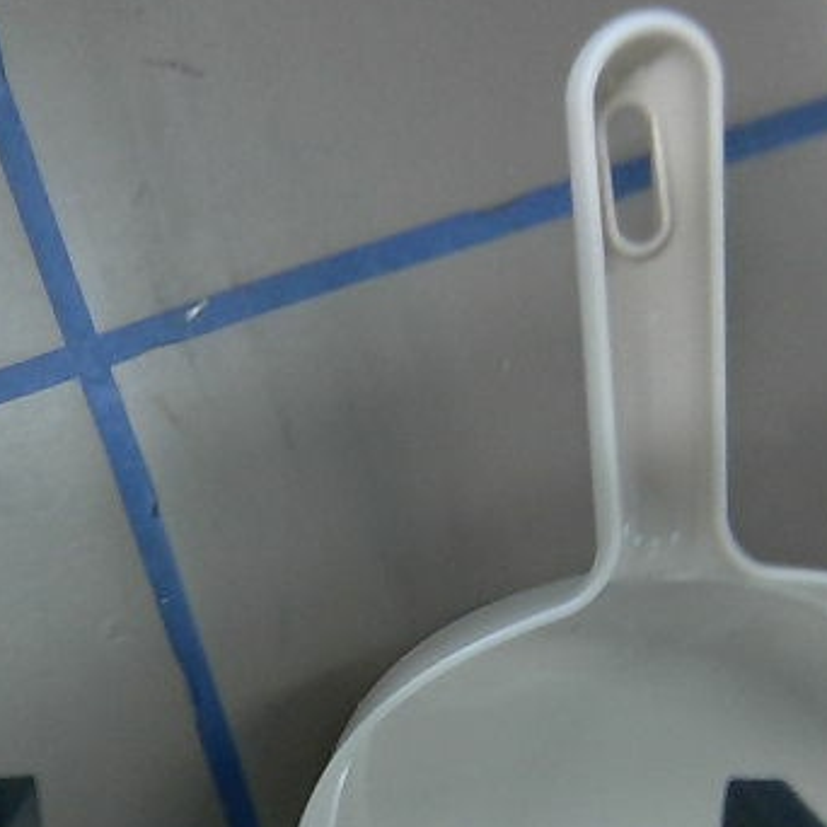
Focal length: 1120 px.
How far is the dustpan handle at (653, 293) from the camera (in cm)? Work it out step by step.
True size ≈ 4.0 cm
Edge pixels: (582, 296), (722, 291)
Size in the image = √((722 − 582)² + (296 − 291)²) = 140 px
Depth = focal length × true size ÷ size in the image = 1120 × 4.0 ÷ 140 = 32.0 cm
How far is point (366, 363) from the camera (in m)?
0.329
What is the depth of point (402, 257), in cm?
32.5
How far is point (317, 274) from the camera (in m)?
0.327
